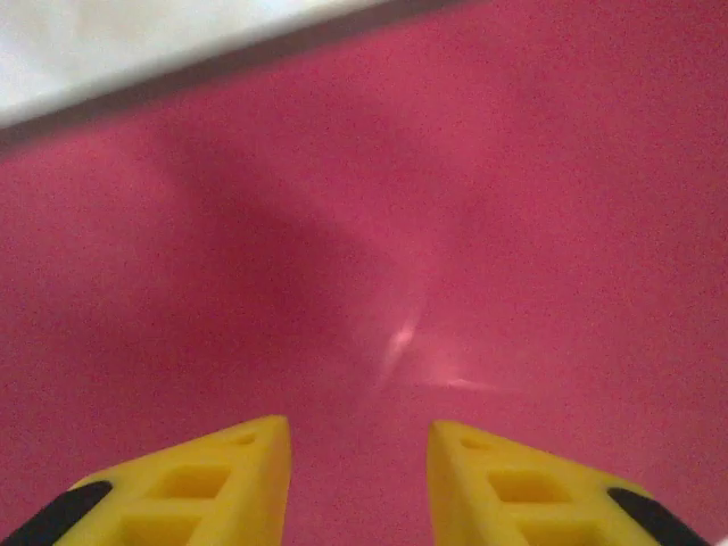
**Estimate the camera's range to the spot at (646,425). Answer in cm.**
It's 18.6 centimeters away.

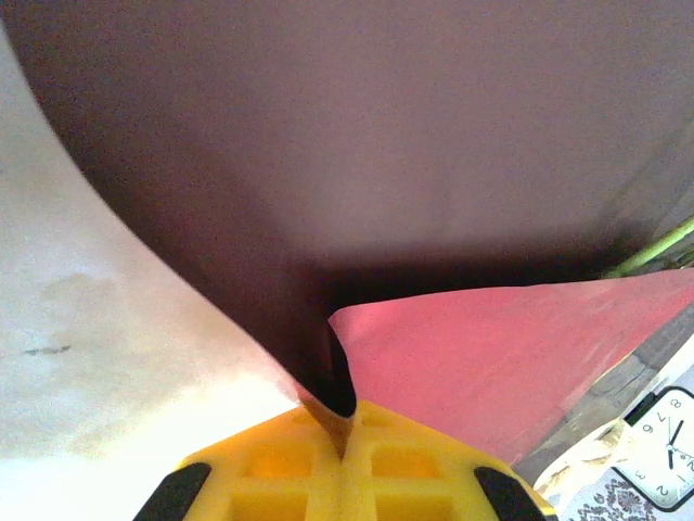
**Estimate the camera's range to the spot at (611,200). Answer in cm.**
It's 15.3 centimeters away.

